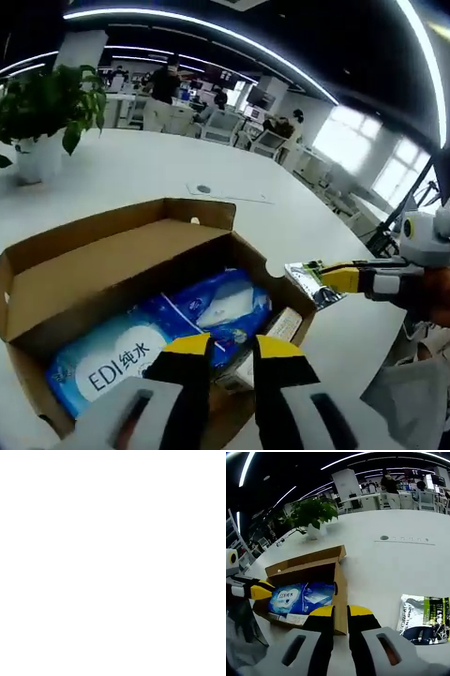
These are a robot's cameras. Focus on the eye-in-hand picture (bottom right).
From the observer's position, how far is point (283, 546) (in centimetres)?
92.5

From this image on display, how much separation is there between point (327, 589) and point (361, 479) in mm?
6087

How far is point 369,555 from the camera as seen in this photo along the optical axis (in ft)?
1.155

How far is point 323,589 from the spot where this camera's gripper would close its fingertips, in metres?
0.119

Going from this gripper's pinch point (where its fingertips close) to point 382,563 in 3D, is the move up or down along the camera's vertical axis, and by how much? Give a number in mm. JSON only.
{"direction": "up", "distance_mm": 54}

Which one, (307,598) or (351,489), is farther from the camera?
(351,489)

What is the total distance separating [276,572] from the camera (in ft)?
1.207

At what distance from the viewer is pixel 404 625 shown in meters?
0.143

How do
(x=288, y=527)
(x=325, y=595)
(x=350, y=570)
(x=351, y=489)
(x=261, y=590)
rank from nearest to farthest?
(x=261, y=590)
(x=325, y=595)
(x=350, y=570)
(x=288, y=527)
(x=351, y=489)

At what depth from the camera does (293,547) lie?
0.720 metres

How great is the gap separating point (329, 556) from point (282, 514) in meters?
6.343

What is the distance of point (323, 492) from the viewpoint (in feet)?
15.497

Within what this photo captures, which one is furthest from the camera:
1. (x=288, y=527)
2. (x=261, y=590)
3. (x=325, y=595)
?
(x=288, y=527)

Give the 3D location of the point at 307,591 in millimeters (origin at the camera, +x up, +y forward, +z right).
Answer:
(-77, 255, -84)

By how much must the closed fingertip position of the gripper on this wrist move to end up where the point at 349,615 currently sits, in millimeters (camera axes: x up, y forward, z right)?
(6, -47, -4)

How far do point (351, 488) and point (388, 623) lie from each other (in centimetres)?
581.4

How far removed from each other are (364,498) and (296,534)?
2475 mm

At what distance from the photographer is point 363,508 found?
2.661 metres

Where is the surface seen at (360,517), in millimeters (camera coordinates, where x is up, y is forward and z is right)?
(396, 750, 186)

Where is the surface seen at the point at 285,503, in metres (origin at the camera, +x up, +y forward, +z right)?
(3.691, 4.579, -3.257)

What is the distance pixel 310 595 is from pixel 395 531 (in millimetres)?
476

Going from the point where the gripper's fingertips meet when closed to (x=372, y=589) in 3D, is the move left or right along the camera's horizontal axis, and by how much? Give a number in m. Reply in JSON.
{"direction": "right", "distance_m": 0.077}

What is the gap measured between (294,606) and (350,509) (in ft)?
15.747

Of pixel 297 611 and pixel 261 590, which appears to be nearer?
pixel 261 590

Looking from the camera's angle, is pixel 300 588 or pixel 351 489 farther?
pixel 351 489

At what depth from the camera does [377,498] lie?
2.453 meters

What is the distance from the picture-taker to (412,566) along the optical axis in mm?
241
